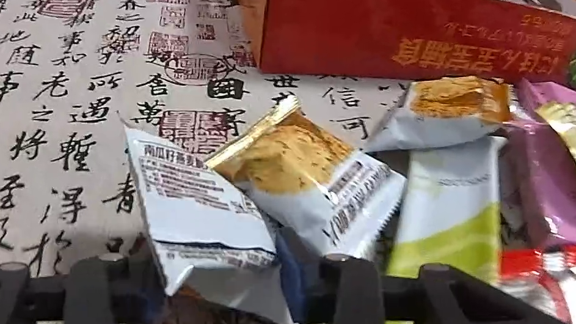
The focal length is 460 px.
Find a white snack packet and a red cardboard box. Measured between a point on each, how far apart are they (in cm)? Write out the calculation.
White snack packet: pixel (310, 180), depth ≈ 17.4 cm
Red cardboard box: pixel (306, 19), depth ≈ 25.5 cm
Difference in the image plane ≈ 8.3 cm
Depth difference = 25.5 - 17.4 = 8.1 cm
Distance = sqrt(difference in the image plane^2 + depth difference^2) = sqrt(8.3^2 + 8.1^2) = 11.6 cm
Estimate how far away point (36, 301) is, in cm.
8.8
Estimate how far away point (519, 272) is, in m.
0.154
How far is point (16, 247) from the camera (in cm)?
16.6
